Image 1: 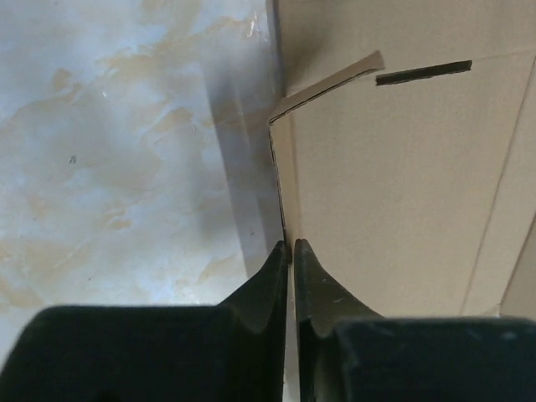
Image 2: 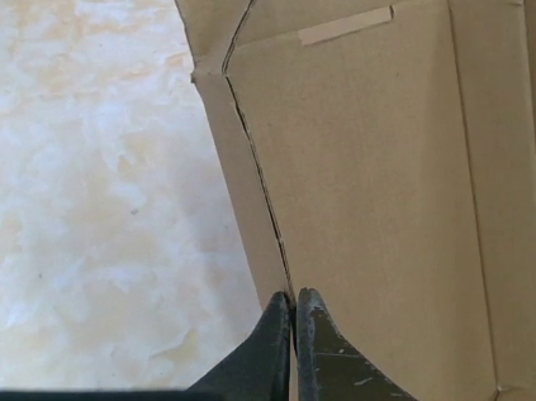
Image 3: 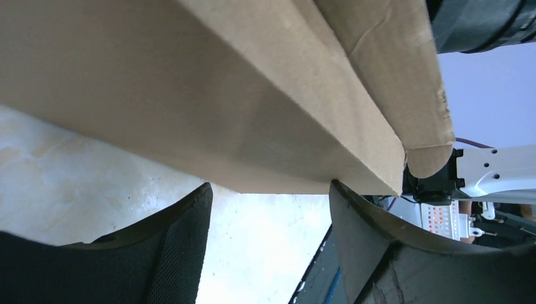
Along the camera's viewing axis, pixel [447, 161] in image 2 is 7.8 in out.
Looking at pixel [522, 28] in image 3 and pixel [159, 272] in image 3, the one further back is pixel [522, 28] in image 3.
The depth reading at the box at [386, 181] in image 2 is 7.2 in.
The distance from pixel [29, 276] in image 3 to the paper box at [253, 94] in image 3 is 2.3 in.
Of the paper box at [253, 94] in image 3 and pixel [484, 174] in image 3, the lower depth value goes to the paper box at [253, 94] in image 3.
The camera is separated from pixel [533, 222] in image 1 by 9.0 in.
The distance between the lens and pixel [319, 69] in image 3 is 3.3 in.
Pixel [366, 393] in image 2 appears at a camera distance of 3.1 in.
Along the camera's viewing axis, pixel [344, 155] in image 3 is 4.2 in out.
